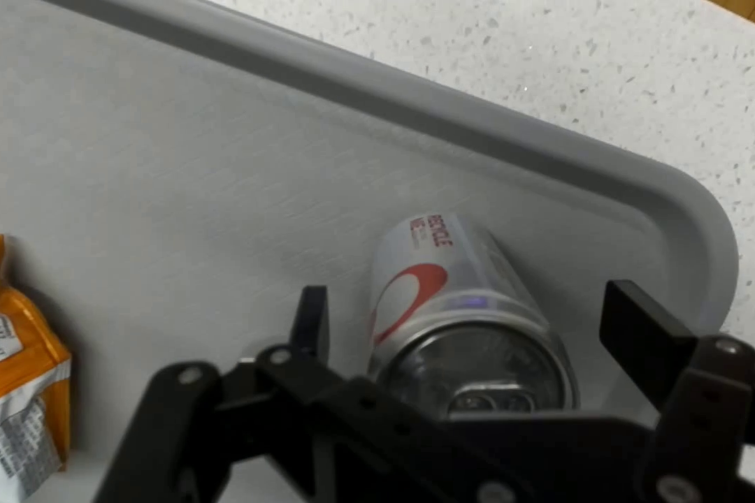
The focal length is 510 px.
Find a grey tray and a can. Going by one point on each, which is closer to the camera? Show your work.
Grey tray: pixel (198, 166), depth ≈ 21.9 cm
Can: pixel (468, 355), depth ≈ 12.9 cm
Compare the depths: 12.9 < 21.9
Closer to the camera: can
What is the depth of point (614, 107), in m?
0.212
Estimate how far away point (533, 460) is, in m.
0.084
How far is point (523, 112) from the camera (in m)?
0.213
